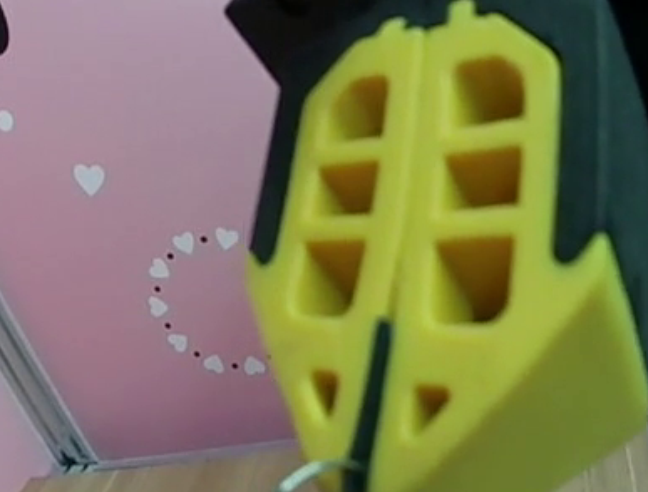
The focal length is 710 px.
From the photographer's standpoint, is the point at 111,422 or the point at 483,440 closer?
the point at 483,440

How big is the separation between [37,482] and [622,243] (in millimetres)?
842

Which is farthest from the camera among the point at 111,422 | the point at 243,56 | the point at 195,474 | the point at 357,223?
the point at 111,422

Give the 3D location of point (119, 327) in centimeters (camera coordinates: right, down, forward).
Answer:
(-22.6, 9.0, 76.0)

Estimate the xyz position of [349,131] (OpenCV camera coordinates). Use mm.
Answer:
(4, -17, 103)

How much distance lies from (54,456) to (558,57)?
0.89 meters

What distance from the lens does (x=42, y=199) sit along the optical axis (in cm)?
71.1

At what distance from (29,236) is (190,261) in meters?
0.19

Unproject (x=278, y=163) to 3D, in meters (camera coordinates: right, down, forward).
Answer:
(-0.007, -0.012, 0.104)

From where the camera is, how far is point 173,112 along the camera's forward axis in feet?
2.11

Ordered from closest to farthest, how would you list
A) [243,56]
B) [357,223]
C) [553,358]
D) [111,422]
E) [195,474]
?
[553,358], [357,223], [243,56], [195,474], [111,422]

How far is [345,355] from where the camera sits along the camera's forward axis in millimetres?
83

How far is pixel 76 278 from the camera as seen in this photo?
29.26 inches

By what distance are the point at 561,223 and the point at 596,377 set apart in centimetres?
1.7

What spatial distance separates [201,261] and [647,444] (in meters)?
0.46

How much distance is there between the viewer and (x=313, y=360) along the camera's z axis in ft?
0.28

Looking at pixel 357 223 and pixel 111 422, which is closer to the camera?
pixel 357 223

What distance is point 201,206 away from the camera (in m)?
0.68

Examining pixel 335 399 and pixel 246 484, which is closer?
pixel 335 399

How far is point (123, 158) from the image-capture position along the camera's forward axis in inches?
26.50

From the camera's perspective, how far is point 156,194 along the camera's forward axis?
0.68 metres

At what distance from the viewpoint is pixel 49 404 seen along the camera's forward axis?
81.6cm

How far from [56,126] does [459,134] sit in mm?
662
